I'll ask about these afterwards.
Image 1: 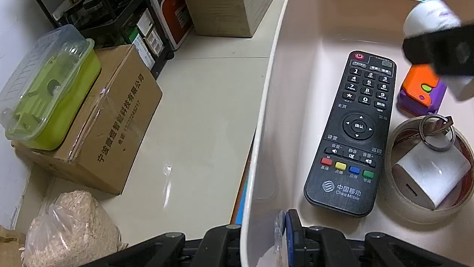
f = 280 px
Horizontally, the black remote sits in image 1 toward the right.
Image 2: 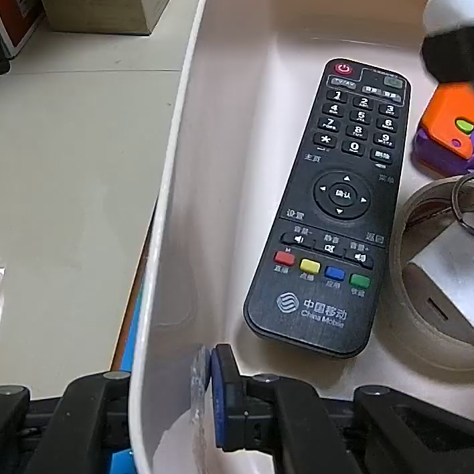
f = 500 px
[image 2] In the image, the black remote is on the right.
